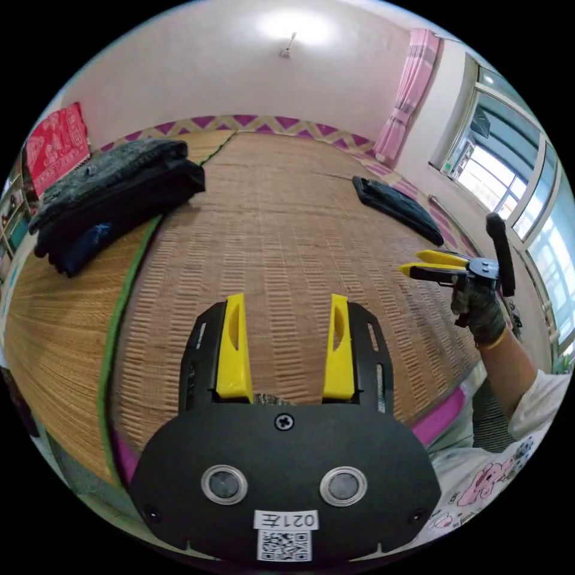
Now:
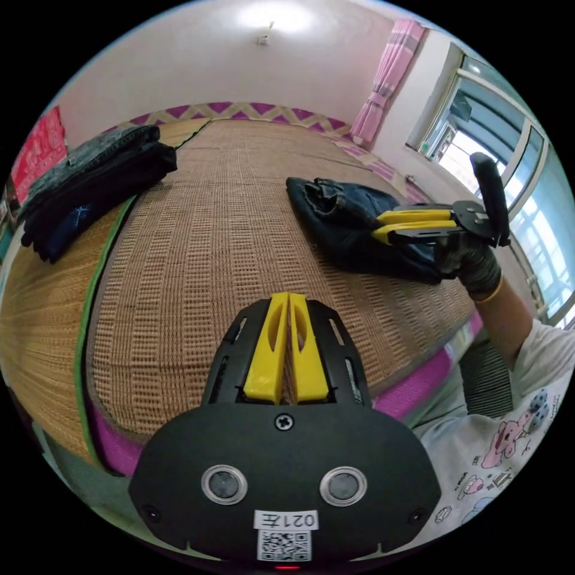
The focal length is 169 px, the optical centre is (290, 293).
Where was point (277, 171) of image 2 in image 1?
[307, 196]
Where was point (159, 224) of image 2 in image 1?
[189, 254]
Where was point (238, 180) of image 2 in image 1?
[269, 207]
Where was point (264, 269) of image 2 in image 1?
[300, 316]
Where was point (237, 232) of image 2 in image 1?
[272, 271]
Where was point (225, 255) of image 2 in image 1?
[260, 297]
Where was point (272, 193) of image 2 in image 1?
[305, 224]
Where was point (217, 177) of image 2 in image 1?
[247, 202]
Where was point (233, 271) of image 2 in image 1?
[269, 316]
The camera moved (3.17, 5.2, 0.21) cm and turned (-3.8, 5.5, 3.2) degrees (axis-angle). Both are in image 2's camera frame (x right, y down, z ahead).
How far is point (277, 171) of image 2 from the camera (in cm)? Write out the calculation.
Same point in image 1: (307, 196)
Lens distortion: too large to triangulate
Estimated depth ≈ 44.1 cm
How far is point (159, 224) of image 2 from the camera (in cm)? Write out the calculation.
Same point in image 1: (189, 254)
Lens distortion: too large to triangulate
Estimated depth ≈ 24.8 cm
